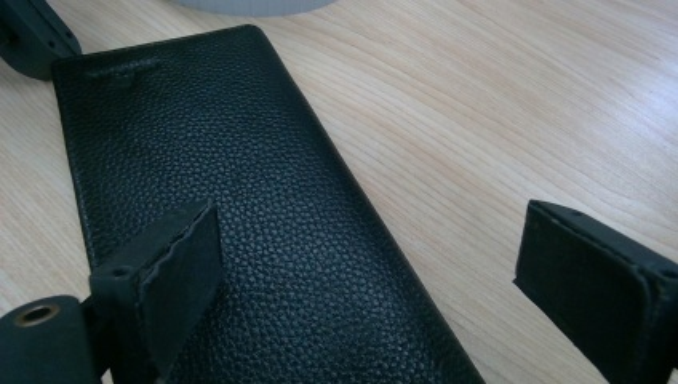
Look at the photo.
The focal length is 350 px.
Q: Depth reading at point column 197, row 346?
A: approx. 3 inches
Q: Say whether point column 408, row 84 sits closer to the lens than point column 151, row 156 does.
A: no
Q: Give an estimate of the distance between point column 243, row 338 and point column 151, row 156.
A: approx. 3 inches
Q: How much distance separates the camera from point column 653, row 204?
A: approx. 7 inches
